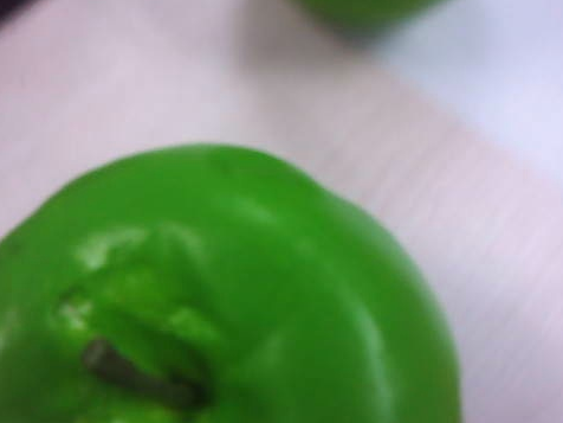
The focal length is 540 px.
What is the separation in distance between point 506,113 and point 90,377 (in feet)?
0.478

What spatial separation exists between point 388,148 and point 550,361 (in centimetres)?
7.4

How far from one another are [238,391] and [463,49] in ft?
0.465

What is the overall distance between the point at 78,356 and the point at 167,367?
0.041ft

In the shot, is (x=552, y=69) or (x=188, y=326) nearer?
(x=188, y=326)

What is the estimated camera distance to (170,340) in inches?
3.02

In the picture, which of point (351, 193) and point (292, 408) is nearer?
point (292, 408)

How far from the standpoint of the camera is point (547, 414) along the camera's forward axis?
14.6cm

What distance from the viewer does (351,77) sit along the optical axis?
6.67 inches

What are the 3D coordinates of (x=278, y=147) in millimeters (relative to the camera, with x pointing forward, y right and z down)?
(161, -1, -19)

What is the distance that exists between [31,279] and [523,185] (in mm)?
140

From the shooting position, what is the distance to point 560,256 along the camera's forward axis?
158mm

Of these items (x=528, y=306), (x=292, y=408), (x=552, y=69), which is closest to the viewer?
(x=292, y=408)

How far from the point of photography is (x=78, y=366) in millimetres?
74

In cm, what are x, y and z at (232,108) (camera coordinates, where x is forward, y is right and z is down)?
(16.4, -1.5, -3.1)

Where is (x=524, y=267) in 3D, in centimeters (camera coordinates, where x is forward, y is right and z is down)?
(15.6, 7.0, 1.6)

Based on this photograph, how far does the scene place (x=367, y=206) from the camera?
0.519 feet

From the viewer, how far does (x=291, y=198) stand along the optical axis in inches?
3.46

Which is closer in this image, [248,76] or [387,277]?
[387,277]

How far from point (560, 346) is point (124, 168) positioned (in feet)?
0.420

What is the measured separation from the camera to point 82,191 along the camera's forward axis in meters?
0.087

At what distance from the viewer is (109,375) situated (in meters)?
0.074

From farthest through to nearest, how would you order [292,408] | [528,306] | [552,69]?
[552,69], [528,306], [292,408]
